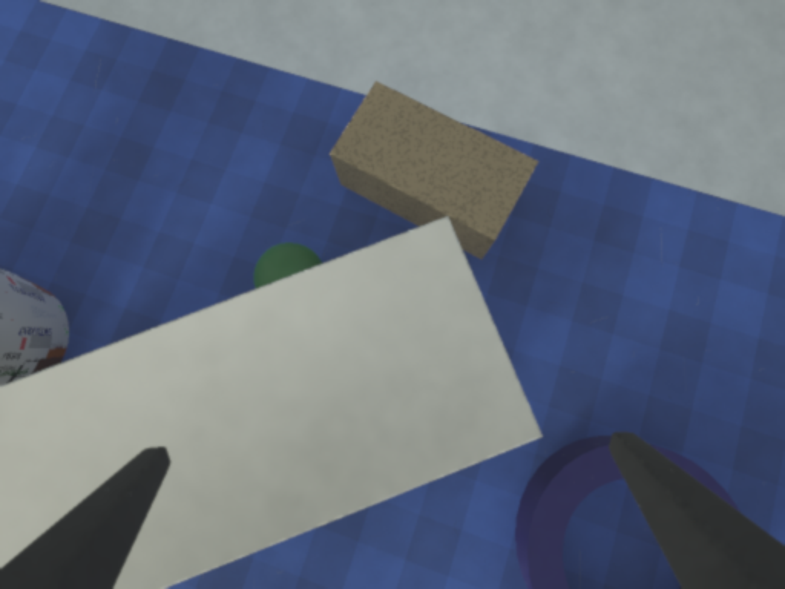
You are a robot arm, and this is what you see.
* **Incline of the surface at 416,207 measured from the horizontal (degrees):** 89
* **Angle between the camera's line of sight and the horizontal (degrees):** 80
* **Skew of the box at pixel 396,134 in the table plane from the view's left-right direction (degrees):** 30
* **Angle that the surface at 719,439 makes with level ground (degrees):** 0
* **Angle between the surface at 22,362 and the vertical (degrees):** 7
